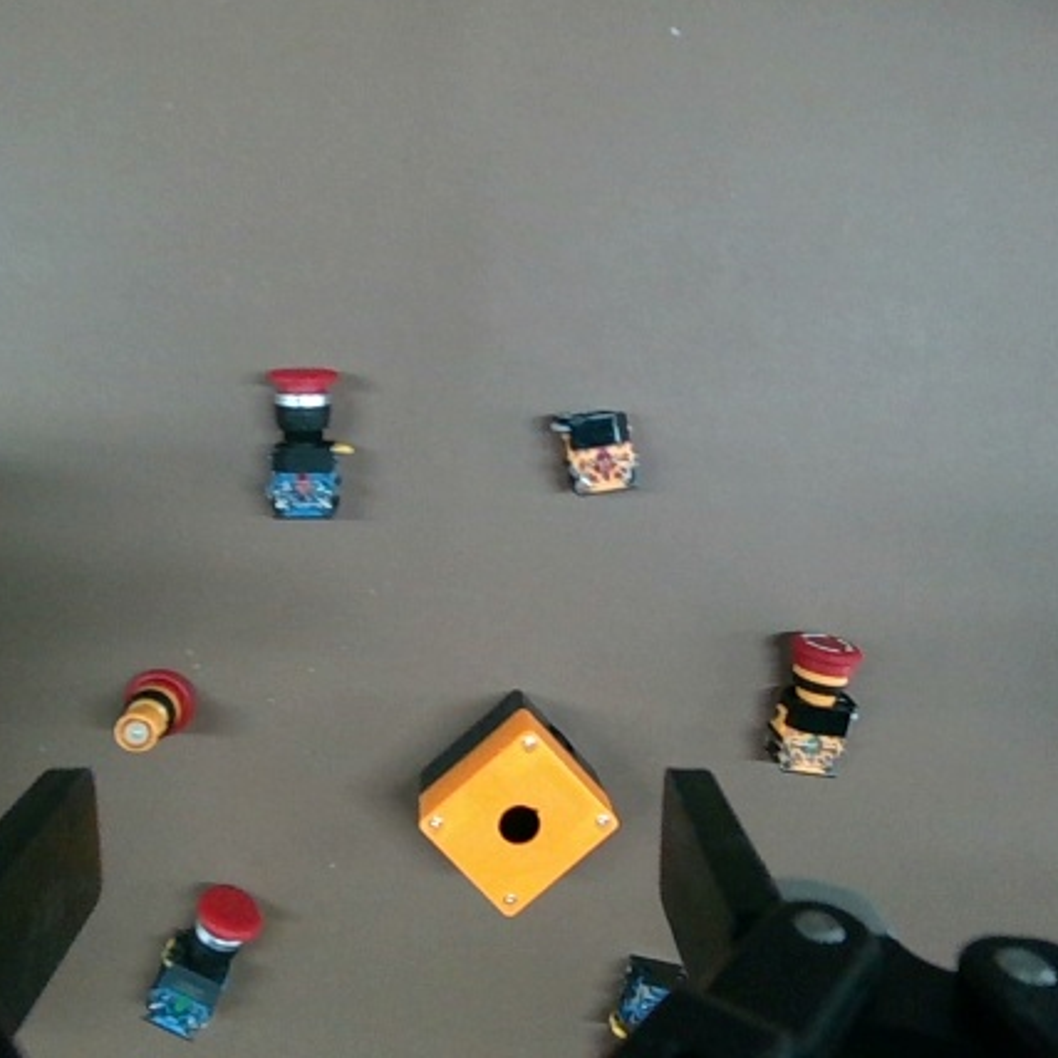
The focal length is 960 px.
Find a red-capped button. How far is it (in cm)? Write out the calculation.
Pixel: (231, 915)
Edge pixels: (199, 899), (259, 929)
Apparent size = √((259 − 199)² + (929 − 899)²) = 67 px
True size ≈ 3.8 cm
Distance from the camera = focal length × true size ÷ apparent size = 960 × 3.8 ÷ 67 = 54.4 cm
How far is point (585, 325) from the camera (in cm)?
52.3
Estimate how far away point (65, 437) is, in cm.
51.9
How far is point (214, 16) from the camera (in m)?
0.495
